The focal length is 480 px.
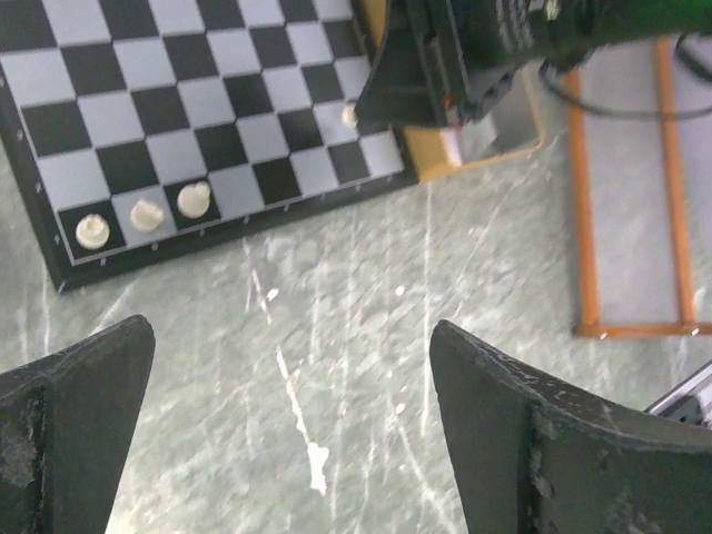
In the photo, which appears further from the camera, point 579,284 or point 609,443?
point 579,284

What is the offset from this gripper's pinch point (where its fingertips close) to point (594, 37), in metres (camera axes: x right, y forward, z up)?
(0.123, 0.069, 0.117)

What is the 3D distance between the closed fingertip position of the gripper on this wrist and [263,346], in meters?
0.20

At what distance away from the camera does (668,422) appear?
81 mm

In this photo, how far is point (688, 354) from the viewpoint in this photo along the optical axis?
0.61 m

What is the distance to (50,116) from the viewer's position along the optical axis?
267mm

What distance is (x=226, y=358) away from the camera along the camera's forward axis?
1.062ft

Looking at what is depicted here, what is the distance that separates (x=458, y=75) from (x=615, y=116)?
16.33 inches

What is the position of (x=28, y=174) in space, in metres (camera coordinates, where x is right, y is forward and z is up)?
(-0.189, 0.259, 0.054)

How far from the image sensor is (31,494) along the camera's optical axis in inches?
3.11

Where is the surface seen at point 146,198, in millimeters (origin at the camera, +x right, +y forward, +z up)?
(-132, 291, 43)

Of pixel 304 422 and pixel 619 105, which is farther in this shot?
pixel 619 105

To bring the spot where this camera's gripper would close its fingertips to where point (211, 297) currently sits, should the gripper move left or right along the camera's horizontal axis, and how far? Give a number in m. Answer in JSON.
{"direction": "left", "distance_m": 0.079}

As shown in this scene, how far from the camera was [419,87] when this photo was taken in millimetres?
283

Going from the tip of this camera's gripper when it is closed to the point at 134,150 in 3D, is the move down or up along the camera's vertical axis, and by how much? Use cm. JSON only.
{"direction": "up", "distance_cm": 9.2}

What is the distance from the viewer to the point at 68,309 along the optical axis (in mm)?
276

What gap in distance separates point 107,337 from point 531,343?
1.419 feet

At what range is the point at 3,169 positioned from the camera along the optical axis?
26.5 cm

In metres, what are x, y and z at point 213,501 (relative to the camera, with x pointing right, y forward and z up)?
(-0.095, 0.309, -0.156)

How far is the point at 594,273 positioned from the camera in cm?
50.3

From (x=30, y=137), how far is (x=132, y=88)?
0.226ft

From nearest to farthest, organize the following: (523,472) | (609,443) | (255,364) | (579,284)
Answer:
(609,443)
(523,472)
(255,364)
(579,284)

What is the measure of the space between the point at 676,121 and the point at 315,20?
512 mm

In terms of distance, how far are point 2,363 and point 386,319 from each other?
26.7 centimetres

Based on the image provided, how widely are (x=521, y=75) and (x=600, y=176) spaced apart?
0.18 meters

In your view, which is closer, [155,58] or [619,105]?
[155,58]

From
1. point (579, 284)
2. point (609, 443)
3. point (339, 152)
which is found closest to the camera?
point (609, 443)
